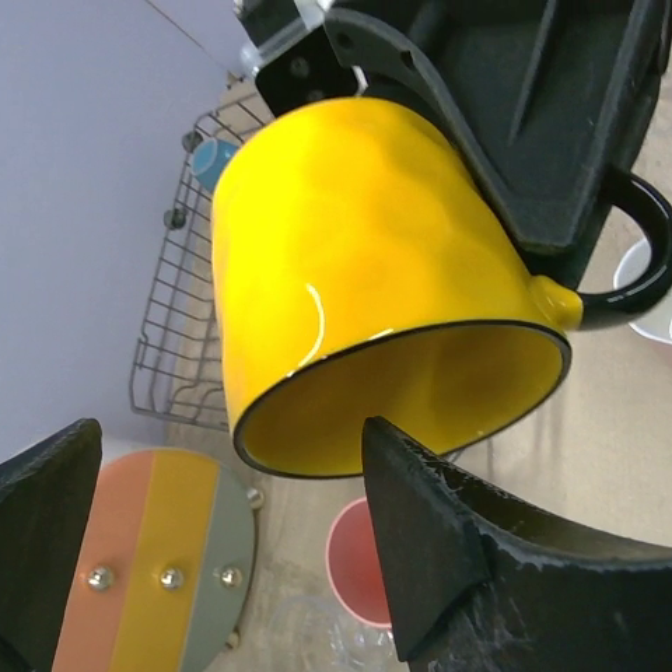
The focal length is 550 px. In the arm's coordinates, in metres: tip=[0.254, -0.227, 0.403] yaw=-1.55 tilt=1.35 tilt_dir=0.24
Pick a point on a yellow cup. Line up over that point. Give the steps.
Yellow cup: at (375, 293)
Spot straight below the gripper: (265, 442)
Gap right in the image ≈ 0.053 m
Gap up in the image ≈ 0.018 m
Image right, in the arm's axes = (cos(yaw), sin(yaw)) = (cos(-1.55), sin(-1.55)) = (0.021, -1.000)
Image up, in the arm's axes = (-sin(yaw), cos(yaw)) = (1.000, 0.021)
Move = gap right · image right + gap up · image up = 0.053 · (0.021, -1.000) + 0.018 · (1.000, 0.021) = (0.019, -0.053) m
Target = tip + move = (0.254, -0.227) + (0.019, -0.053) = (0.273, -0.280) m
Length of the move = √(0.019² + (-0.053)²) = 0.056 m
Lined up before the move (within 0.02 m)? 0.056 ≥ 0.02, so no
